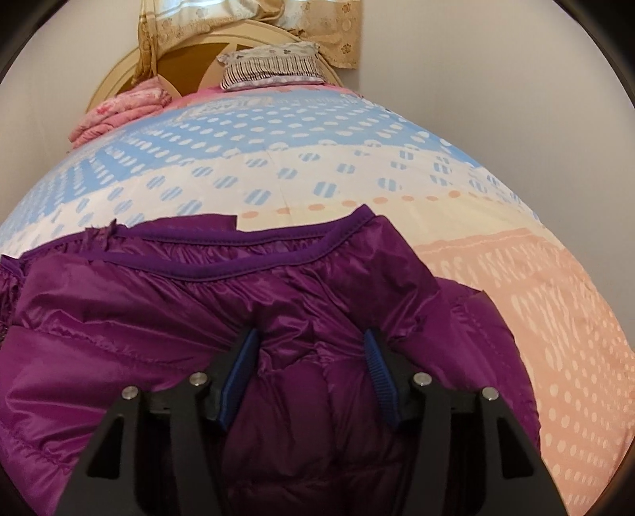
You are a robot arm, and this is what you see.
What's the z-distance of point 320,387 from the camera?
3.8 inches

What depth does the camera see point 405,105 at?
54.4 inches

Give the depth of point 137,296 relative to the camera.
4.3 inches

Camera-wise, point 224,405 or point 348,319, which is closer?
Point 224,405

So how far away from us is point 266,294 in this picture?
4.6 inches

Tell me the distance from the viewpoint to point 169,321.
4.2 inches

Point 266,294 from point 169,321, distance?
2.1 inches

